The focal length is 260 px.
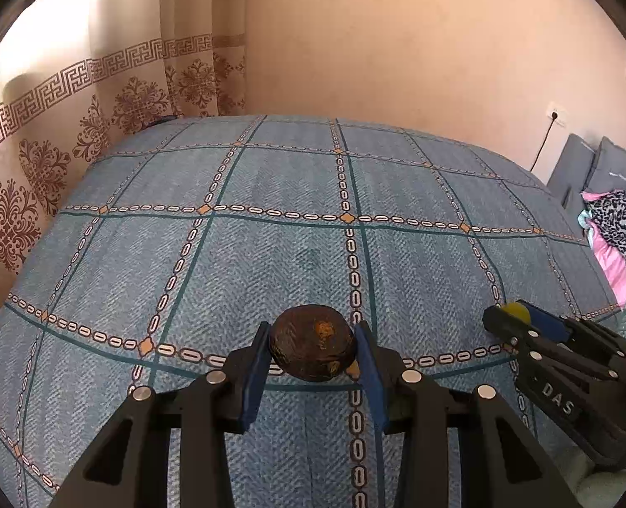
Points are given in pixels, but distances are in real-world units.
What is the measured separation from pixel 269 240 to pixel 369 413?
0.140 m

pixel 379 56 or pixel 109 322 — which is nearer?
pixel 109 322

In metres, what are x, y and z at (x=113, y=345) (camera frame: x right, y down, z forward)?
(-0.130, 0.058, 0.120)

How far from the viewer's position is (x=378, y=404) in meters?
0.072

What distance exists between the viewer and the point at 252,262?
7.04 inches

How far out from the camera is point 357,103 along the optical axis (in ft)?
3.037

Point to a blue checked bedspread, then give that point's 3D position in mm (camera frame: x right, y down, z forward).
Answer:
(275,247), at (-28, -5, 191)

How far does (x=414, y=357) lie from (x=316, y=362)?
79 millimetres

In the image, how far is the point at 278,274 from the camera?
6.86 inches

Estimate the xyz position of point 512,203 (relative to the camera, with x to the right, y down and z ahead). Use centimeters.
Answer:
(28.0, -7.4, 27.2)

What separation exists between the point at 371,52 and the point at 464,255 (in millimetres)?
973

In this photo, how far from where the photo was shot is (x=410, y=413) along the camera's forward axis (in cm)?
6.4

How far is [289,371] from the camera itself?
100 millimetres

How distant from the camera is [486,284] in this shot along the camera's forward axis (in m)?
0.181

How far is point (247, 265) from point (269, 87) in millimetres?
1013

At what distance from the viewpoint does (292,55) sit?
0.786 metres

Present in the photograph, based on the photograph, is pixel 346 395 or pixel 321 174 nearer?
pixel 346 395

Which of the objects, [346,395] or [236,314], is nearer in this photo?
[346,395]
